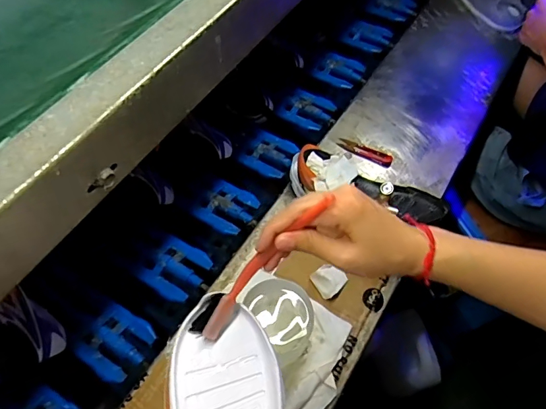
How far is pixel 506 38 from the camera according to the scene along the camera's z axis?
971mm

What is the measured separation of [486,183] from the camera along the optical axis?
0.96 meters

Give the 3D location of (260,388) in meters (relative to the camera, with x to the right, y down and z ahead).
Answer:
(-0.011, 0.154, 0.364)

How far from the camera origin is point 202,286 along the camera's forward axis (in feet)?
2.26

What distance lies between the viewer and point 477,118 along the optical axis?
864 millimetres

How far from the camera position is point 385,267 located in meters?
0.33

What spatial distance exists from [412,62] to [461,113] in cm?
15.8

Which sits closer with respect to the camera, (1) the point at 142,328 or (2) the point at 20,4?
(2) the point at 20,4

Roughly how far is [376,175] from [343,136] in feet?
0.32

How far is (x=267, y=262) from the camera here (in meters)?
0.37

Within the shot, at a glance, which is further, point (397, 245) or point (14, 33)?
point (14, 33)

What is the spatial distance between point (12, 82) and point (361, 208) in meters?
0.29

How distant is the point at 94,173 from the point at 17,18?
0.525 feet

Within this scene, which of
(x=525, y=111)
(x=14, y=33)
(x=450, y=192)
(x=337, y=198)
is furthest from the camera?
(x=525, y=111)

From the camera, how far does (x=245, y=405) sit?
1.168ft

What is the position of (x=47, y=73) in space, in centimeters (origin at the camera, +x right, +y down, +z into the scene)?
(-18.0, -10.5, 34.8)

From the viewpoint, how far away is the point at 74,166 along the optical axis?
325mm

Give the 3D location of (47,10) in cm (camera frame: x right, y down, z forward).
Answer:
(-20.1, -17.2, 38.6)

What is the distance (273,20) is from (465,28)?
0.69m

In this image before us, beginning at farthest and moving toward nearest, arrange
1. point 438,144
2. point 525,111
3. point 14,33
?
point 525,111 → point 438,144 → point 14,33

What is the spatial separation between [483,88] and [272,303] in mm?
634

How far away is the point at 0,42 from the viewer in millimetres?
365

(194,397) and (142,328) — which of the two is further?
(142,328)
